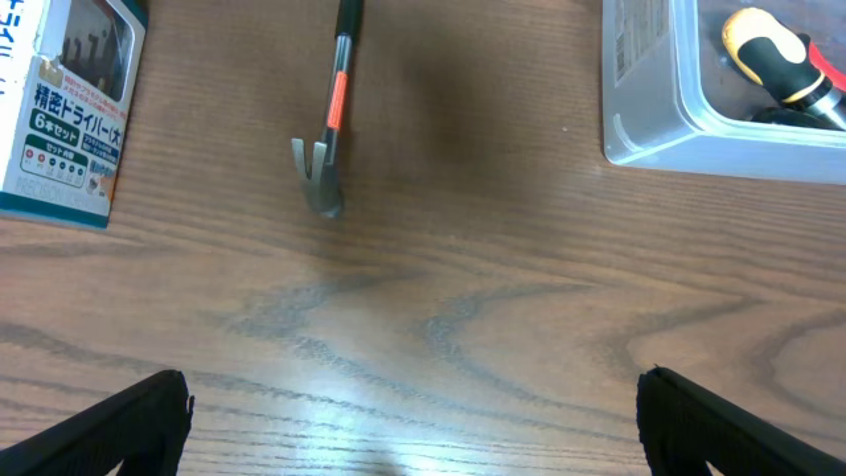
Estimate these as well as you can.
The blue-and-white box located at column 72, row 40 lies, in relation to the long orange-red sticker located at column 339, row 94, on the left side of it in the image.
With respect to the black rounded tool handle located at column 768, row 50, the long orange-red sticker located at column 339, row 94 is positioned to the left in the frame.
